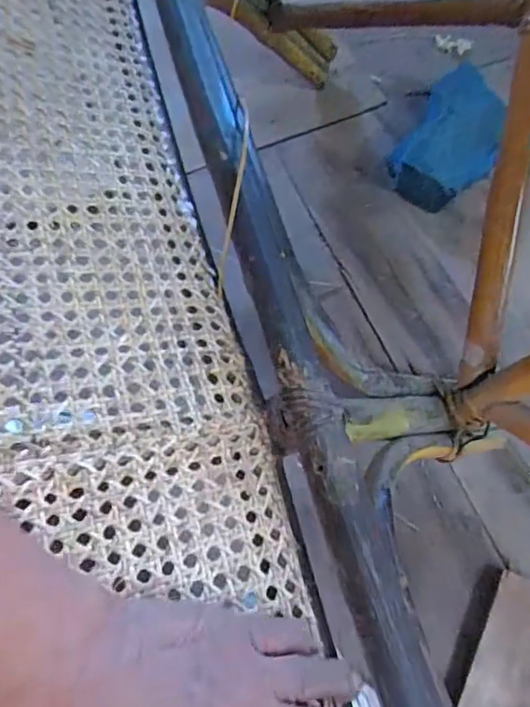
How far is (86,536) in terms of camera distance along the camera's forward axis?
269mm

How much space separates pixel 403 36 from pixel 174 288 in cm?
73.5

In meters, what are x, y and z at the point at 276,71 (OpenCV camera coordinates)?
(0.017, -0.403, 0.781)

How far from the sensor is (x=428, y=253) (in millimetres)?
687

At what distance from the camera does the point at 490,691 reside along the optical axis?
0.512 m

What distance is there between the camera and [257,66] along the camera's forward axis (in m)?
0.770

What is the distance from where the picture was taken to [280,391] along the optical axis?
13.49 inches

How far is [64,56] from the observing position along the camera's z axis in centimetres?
40.0

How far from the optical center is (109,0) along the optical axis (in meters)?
0.444

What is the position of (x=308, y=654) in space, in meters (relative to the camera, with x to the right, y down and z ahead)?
(0.021, 0.149, 0.270)

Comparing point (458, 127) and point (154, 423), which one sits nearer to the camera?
point (154, 423)

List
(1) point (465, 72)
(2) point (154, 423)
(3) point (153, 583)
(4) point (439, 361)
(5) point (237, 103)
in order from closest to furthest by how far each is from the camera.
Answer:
1. (3) point (153, 583)
2. (2) point (154, 423)
3. (5) point (237, 103)
4. (4) point (439, 361)
5. (1) point (465, 72)

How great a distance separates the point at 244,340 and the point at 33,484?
150 millimetres

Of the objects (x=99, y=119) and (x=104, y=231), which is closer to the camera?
(x=104, y=231)

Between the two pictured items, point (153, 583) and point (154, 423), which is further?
point (154, 423)

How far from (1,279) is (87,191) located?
86 millimetres

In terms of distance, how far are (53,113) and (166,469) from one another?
257 millimetres

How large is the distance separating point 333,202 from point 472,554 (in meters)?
0.464

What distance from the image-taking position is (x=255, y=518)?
1.009 ft

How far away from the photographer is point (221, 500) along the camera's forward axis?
30.4cm

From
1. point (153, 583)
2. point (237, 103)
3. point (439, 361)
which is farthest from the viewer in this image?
point (439, 361)

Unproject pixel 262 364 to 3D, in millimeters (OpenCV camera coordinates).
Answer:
(-1, 7, 346)

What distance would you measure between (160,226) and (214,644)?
0.256m
